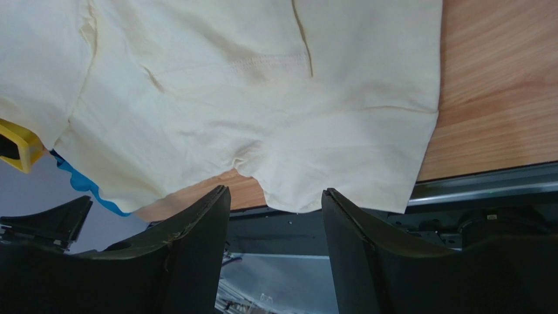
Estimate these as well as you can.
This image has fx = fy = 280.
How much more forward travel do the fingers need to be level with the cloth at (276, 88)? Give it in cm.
Roughly 12.9 centimeters.

